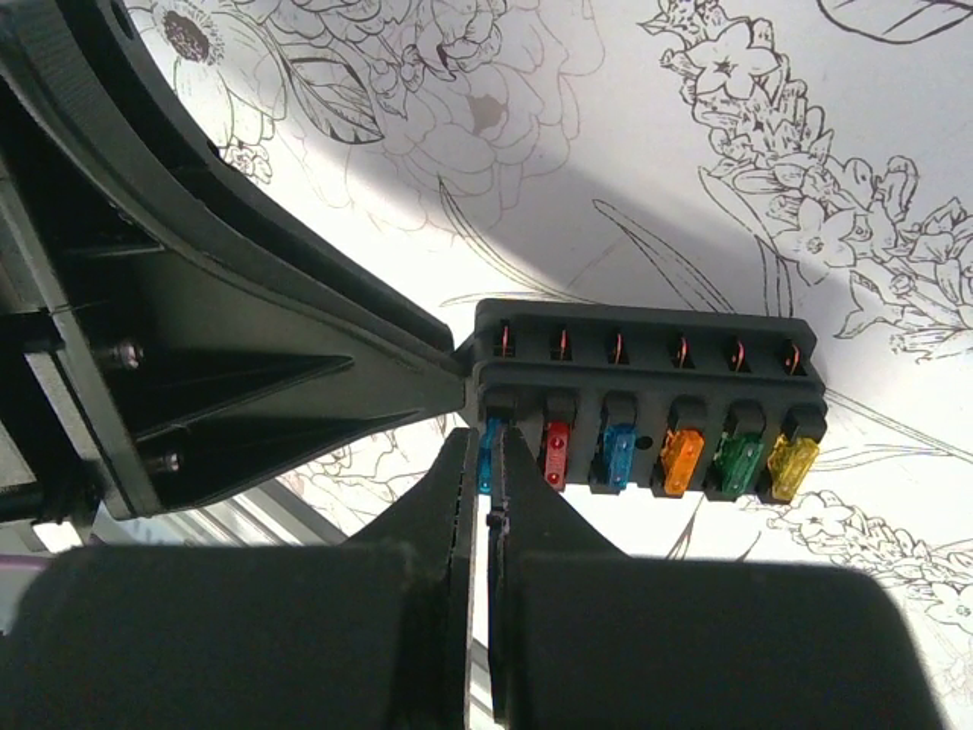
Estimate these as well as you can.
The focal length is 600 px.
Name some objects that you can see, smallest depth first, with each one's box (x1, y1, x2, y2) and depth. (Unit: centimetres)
red blade fuse: [544, 421, 570, 491]; 14.9 cm
yellow blade fuse: [661, 429, 704, 496]; 15.0 cm
yellow blade fuse: [768, 435, 819, 502]; 15.2 cm
green blade fuse: [715, 433, 765, 497]; 15.2 cm

